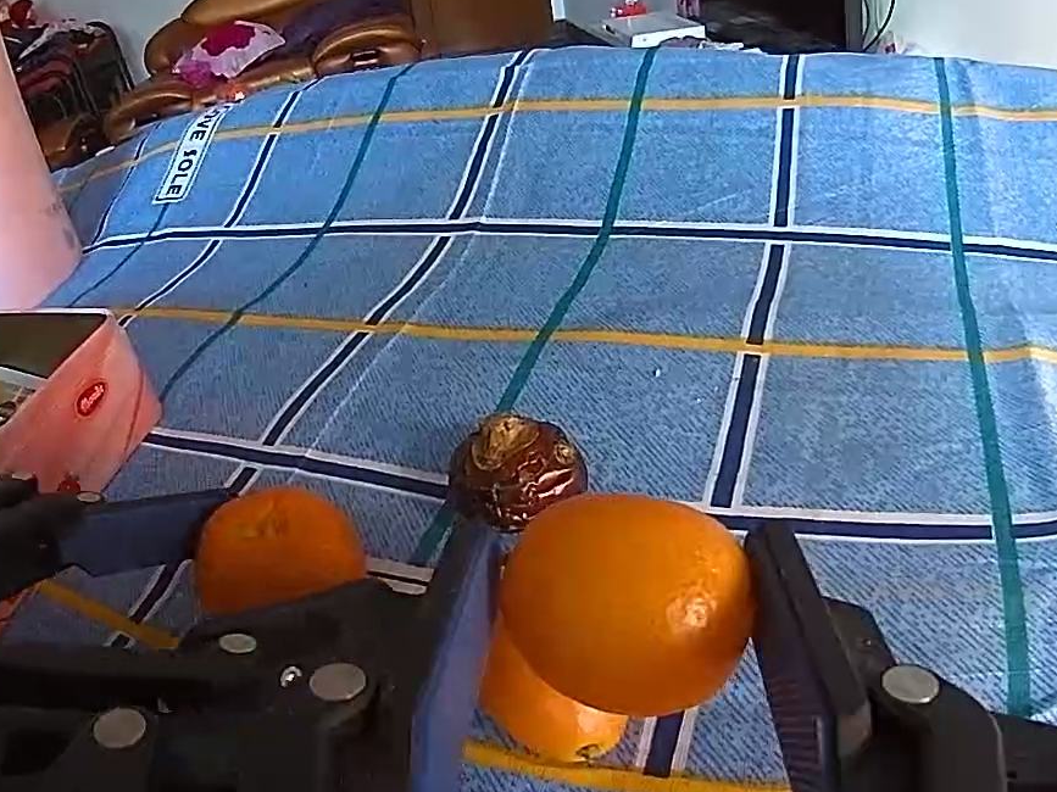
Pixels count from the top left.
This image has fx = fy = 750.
Operator: How wide do my fingers need to spread to hold the small orange at (x=623, y=598)? Measure in inches.
Robot: Best guess: 1.5in.
